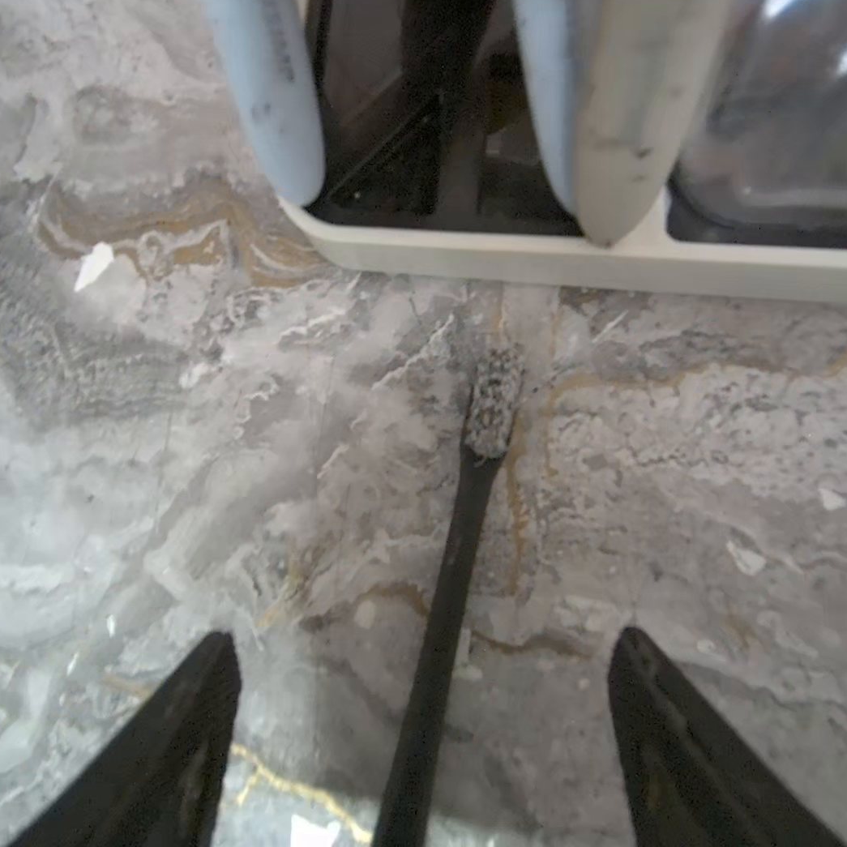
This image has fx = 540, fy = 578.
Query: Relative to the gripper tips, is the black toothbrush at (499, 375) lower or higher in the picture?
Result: Higher
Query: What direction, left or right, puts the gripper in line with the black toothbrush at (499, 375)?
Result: Right!
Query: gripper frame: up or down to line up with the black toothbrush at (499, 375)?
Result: Up
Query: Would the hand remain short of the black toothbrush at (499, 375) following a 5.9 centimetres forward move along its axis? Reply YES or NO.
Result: NO
